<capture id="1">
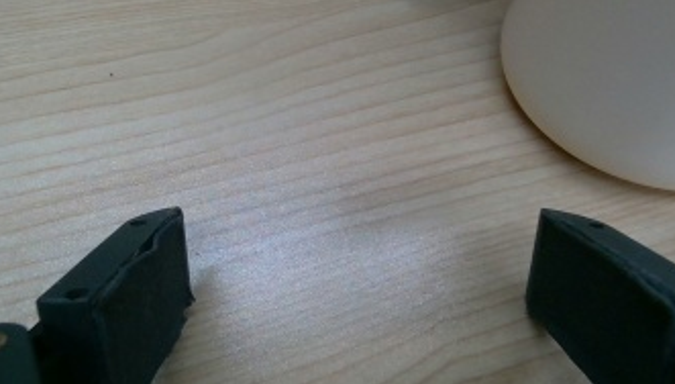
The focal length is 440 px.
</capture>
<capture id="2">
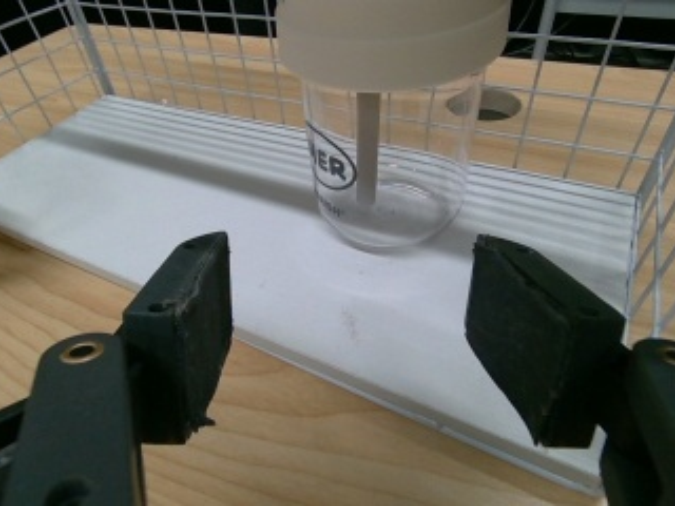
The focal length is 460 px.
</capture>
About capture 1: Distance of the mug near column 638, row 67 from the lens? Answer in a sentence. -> Relative to the camera, the mug near column 638, row 67 sits at a depth of 0.097 metres.
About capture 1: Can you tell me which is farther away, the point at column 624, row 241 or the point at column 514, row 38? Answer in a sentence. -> Comparing the point at column 514, row 38 and the point at column 624, row 241, the more distant object is the point at column 514, row 38.
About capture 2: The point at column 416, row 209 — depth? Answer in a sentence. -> The z-distance from the camera to the point at column 416, row 209 is 0.198 metres.
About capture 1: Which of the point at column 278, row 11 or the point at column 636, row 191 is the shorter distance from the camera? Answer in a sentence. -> Depth-wise, of the point at column 278, row 11 and the point at column 636, row 191, the nearer is the point at column 636, row 191.
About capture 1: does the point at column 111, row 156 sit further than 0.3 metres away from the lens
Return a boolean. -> false
